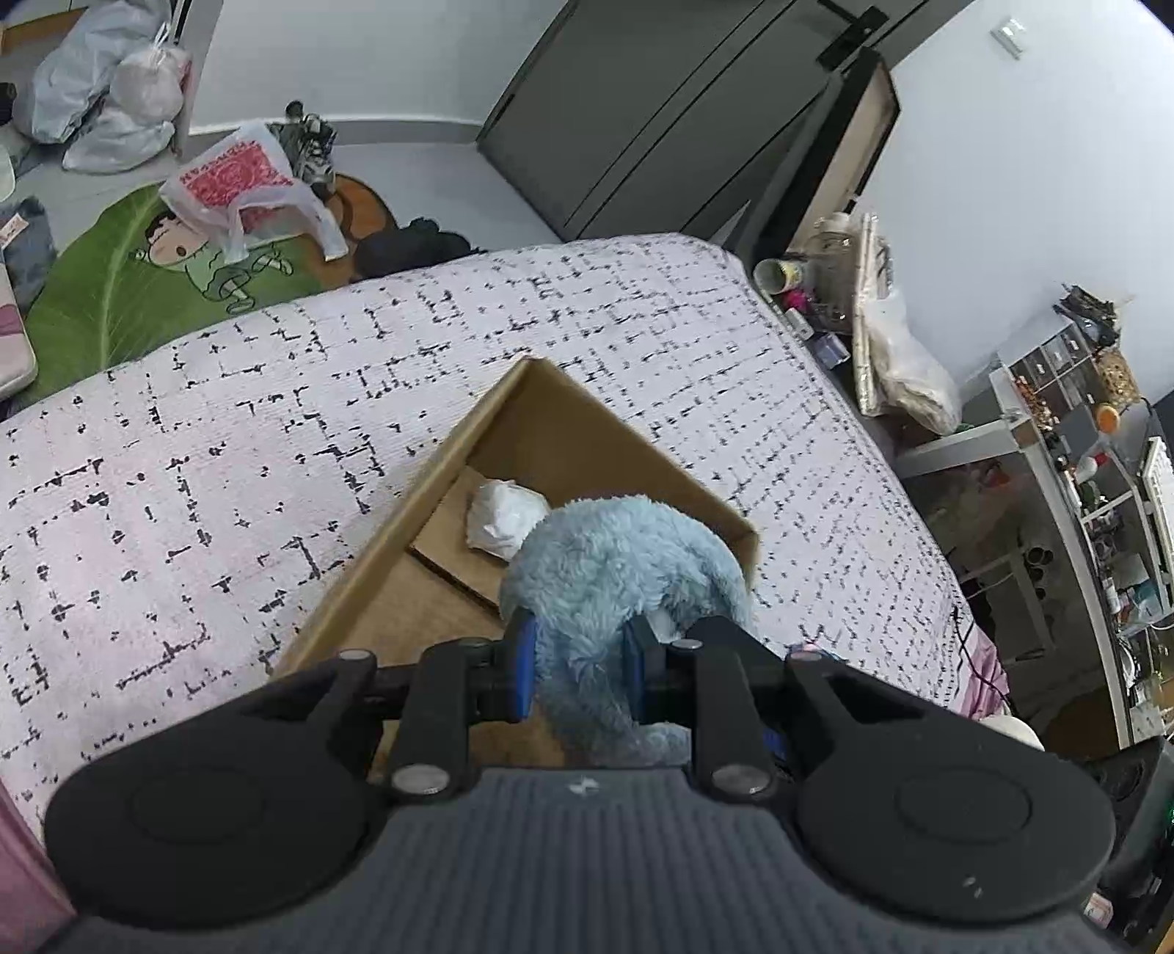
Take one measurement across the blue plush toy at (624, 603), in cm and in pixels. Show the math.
Physical span ≈ 7.5 cm
Edge pixels: (560, 742), (671, 506)
Apparent span = √((671 − 560)² + (742 − 506)²) = 261 px
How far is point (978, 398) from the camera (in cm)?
88.3
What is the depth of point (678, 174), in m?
1.153
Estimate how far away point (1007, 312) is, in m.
0.821
